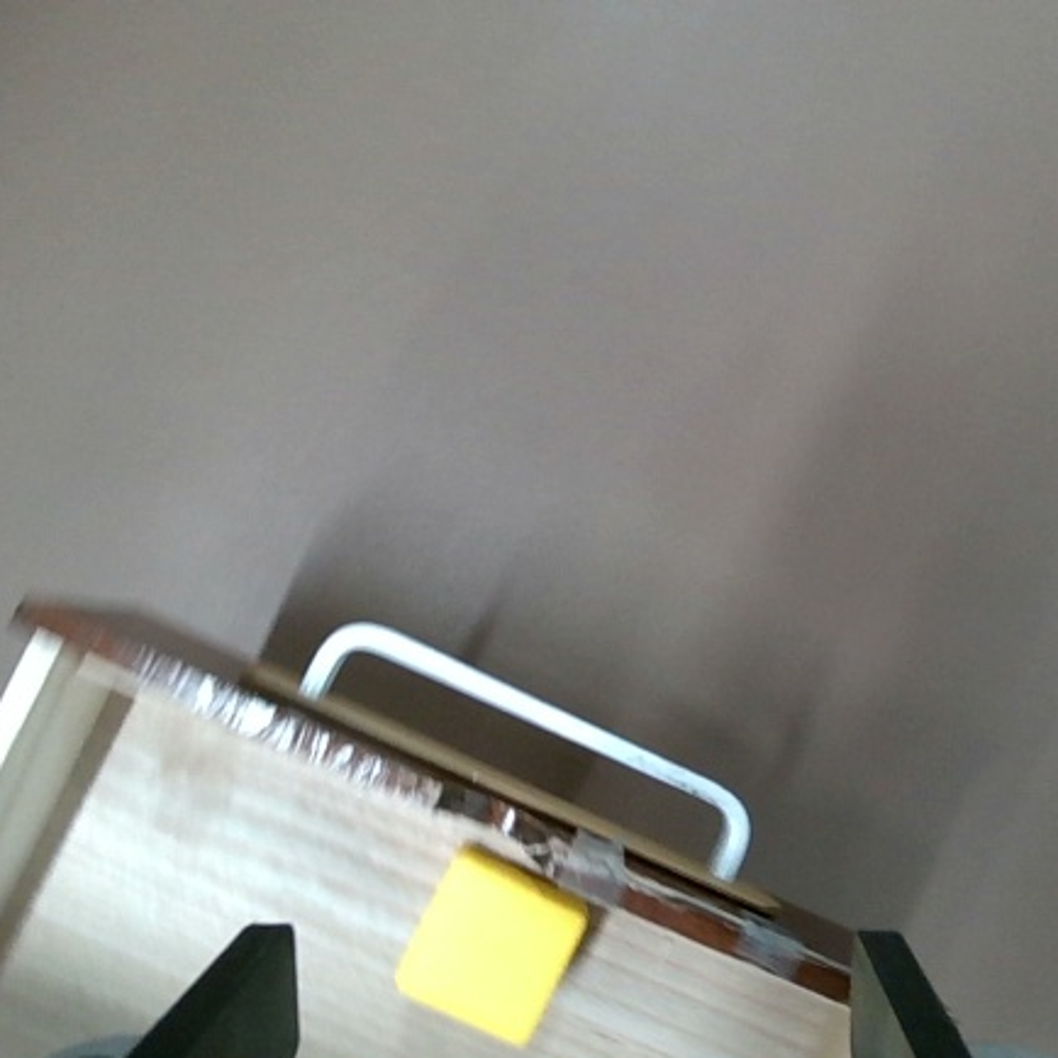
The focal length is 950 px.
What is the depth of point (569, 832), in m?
0.316
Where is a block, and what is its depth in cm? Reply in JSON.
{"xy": [491, 944], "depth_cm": 31.7}
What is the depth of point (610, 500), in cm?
48.2
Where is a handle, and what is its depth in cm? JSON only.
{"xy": [542, 710], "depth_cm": 34.7}
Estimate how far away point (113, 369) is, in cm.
46.7
